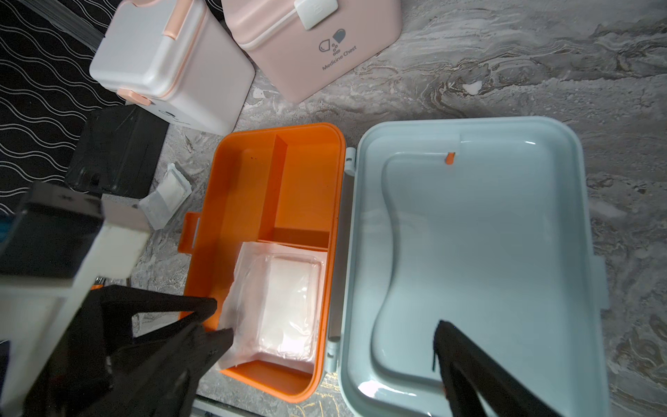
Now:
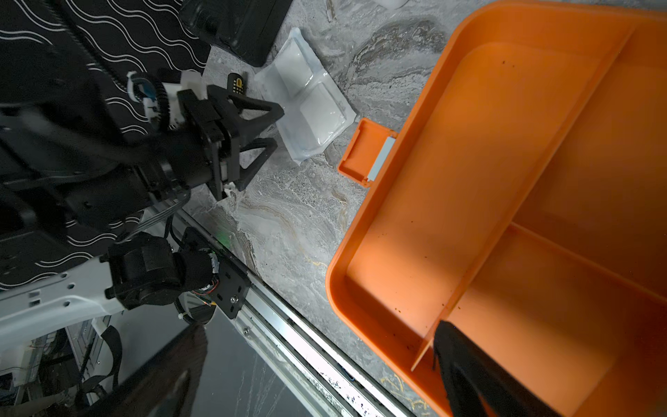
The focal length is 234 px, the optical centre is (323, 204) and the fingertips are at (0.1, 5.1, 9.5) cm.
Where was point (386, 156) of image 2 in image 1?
[198, 231]
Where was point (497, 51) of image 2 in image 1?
[248, 153]
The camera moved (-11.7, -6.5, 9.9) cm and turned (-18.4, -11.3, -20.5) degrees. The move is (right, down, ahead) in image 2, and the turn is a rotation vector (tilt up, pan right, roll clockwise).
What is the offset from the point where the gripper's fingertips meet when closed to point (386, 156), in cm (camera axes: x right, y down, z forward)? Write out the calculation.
Match in image 1: (198, 231)
Lens distortion: small
With the camera's turn undone = (198, 231) rotated by (18.4, 11.3, 20.5) degrees = (260, 121)
Shift in x = 260 - 386 = -126 px
Pixels from centre = 260 - 323 = -63 px
Depth = (focal length · move right - pixels from centre · move ahead) / shift = (234 · (-11.7) - (-63) · 9.9) / (-126) = (-2737.8 - (-623.7)) / (-126) = -2114.1 / (-126) = 16.8 cm
Right of the camera ≈ 4.6 cm
Down from the camera ≈ -3.2 cm
Offset = (right, down, depth) - fingertips = (4.6, -3.2, 16.8) - (0.1, 5.1, 9.5) = (4.5, -8.3, 7.3) cm
Between the fingers? no
